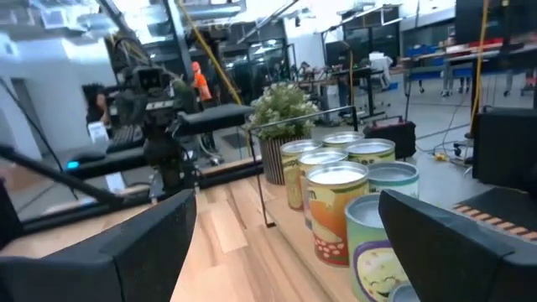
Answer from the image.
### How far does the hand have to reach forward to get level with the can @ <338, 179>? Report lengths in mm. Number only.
158

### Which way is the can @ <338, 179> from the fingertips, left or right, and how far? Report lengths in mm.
62 to the right

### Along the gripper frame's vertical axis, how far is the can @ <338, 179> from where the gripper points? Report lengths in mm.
70 down

